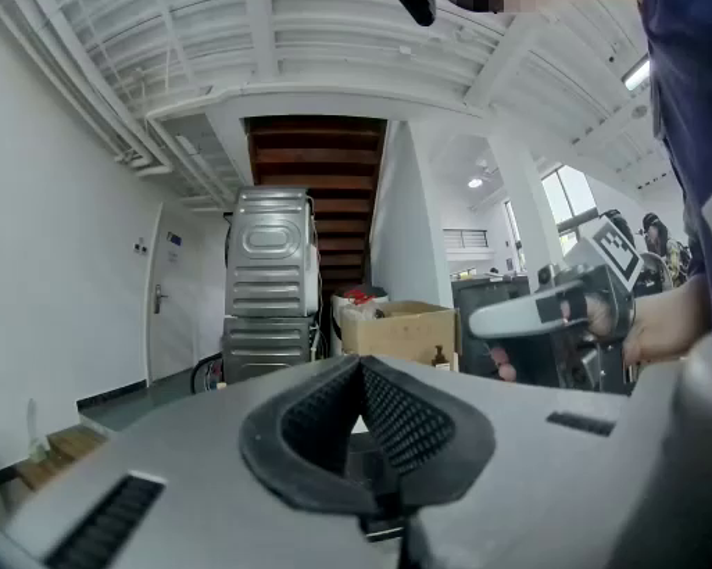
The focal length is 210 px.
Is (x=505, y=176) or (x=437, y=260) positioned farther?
(x=505, y=176)

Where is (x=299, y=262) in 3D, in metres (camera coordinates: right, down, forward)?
(-0.335, -0.123, 1.196)

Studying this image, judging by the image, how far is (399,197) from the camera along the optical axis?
1.733 metres

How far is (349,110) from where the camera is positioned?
1.266 meters

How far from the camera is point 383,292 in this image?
1968 millimetres

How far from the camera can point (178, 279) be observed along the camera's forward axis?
89.41 inches

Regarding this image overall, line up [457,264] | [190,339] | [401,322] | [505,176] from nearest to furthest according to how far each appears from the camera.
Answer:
[401,322] < [505,176] < [190,339] < [457,264]

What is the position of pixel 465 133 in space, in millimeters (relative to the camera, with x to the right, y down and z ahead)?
(1032, -1379, 1495)

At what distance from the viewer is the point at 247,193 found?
3.863ft

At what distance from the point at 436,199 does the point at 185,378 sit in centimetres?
336.3

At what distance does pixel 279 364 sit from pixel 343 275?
2.101 meters

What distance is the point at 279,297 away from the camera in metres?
1.161

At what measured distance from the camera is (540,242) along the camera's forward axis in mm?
1200

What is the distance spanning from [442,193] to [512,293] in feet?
8.435

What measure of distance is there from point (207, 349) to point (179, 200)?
2.264m

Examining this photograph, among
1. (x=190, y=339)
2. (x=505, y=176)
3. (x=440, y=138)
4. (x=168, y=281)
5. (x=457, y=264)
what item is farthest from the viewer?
(x=457, y=264)

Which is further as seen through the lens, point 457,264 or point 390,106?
point 457,264

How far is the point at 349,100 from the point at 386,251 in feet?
4.904

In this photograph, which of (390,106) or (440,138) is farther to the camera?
(440,138)

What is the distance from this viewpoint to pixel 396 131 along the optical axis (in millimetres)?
1600

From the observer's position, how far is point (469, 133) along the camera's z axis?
1.487 metres

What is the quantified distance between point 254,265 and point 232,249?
0.180 m

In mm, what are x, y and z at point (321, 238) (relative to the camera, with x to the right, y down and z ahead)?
(-458, -605, 2655)
